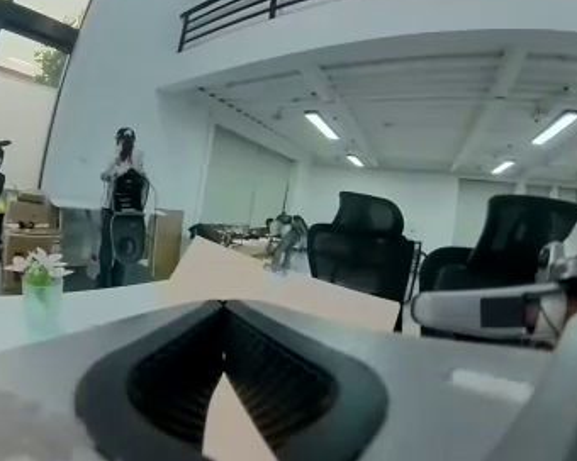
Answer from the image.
Query: Is the spot at (226,111) at less than 9 m from the camera?
Result: yes
Query: distance from camera to the spot at (46,166)? (Unit: metres)
Result: 1.78 m
Query: For this image, determine the depth of the spot at (257,175). (Unit: metres)
Result: 5.09 m
